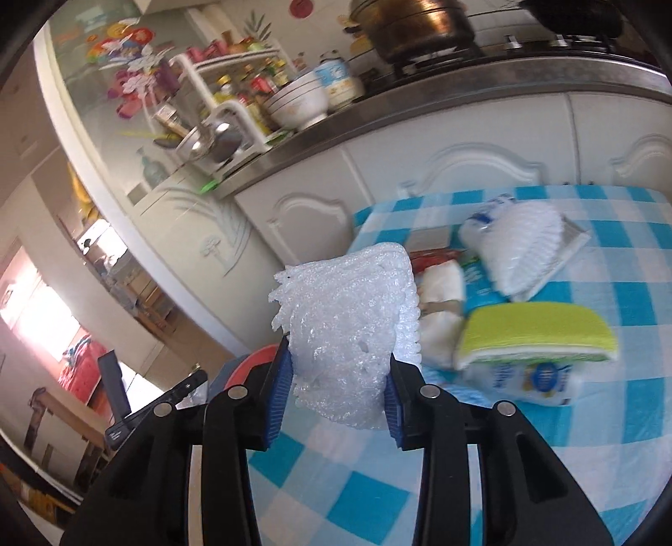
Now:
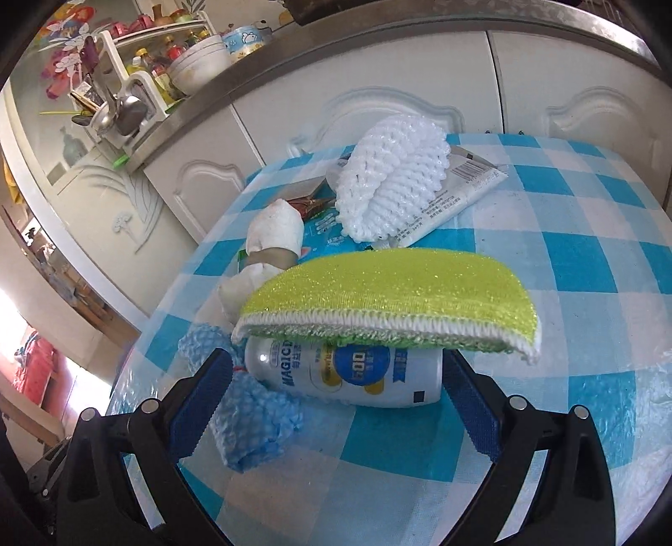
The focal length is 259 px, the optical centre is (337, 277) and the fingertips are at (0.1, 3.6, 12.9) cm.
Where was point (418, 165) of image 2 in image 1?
[545, 240]
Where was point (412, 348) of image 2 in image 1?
[572, 365]
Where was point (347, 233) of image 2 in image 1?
[498, 289]
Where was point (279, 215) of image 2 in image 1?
[453, 274]
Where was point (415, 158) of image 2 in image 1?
[543, 236]
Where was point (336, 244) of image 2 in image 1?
[485, 294]
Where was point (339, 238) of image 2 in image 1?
[486, 290]
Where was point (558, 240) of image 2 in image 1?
[622, 287]
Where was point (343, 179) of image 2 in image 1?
[494, 248]
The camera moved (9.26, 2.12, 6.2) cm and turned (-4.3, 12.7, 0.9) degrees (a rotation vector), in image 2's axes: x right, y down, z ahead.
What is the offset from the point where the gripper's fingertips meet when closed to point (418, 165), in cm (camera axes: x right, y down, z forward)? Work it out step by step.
In image 1: (545, 240)
Lens distortion: noticeable, but triangulation still works here
With the camera's turn undone = (545, 240) rotated by (4.3, -12.7, -0.9) degrees = (465, 224)
Disparity in y = 224 - 165 = 59 px
Pixels from centre = 224 - 277 = -53 px
Depth = (focal length * move down - pixels from centre * move ahead) / disparity = (259 * 2.12 - (-53) * 6.2) / 59 = (549.08 - (-328.6)) / 59 = 877.68 / 59 = 14.9 cm
Right of the camera ~ 5.2 cm
Down from the camera ~ -7.2 cm
From the fingertips = (right, down, depth) - fingertips = (5.2, -7.2, 14.9) - (0.1, 3.6, 12.9) = (5.1, -10.8, 2.0) cm
Is that point where the fingertips would close? no
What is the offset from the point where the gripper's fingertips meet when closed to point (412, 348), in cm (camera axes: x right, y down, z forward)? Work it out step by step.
In image 1: (572, 365)
Lens distortion: too large to triangulate
Depth ~ 9.4 cm
Right of the camera ~ 2.9 cm
Down from the camera ~ 2.7 cm
From the fingertips = (right, down, depth) - fingertips = (2.9, 2.7, 9.4) - (0.1, 3.6, 12.9) = (2.8, -0.9, -3.5) cm
Is that point where the fingertips would close? maybe
